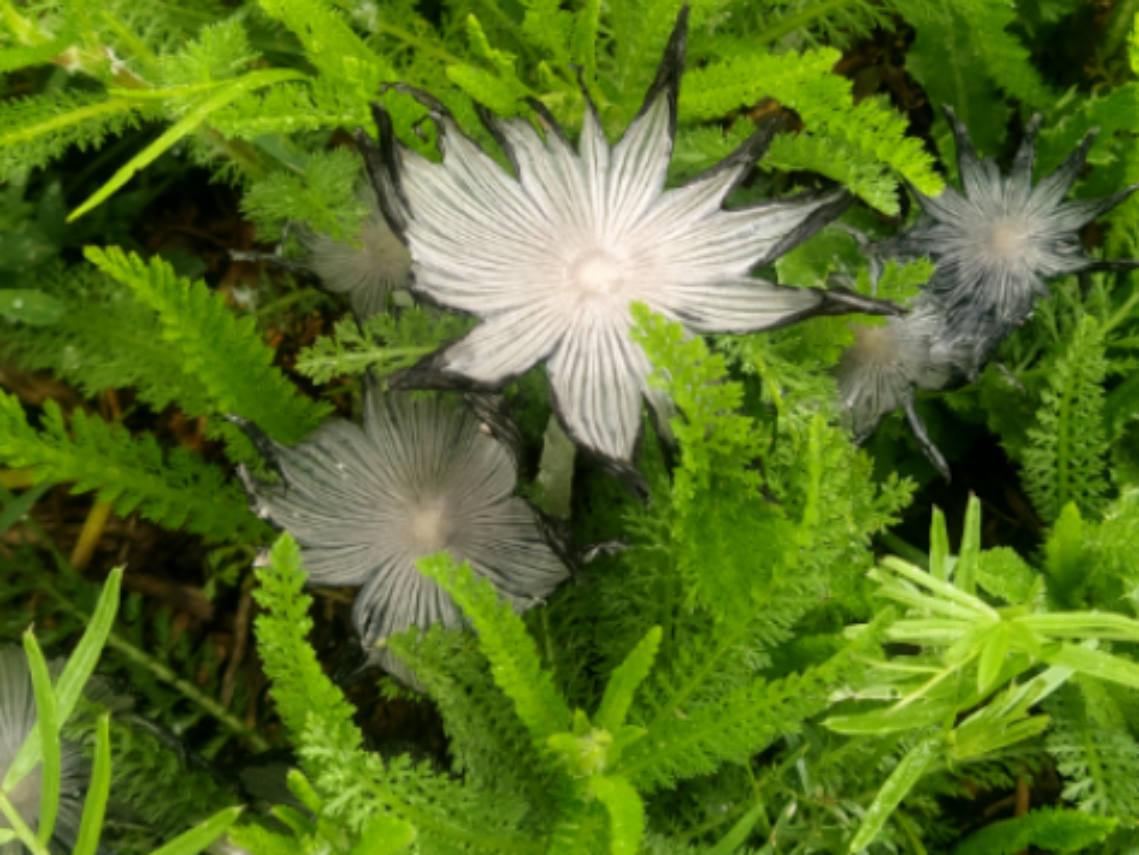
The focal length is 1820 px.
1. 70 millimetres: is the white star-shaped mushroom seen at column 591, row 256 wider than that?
nope
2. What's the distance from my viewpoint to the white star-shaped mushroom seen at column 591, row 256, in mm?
148 millimetres
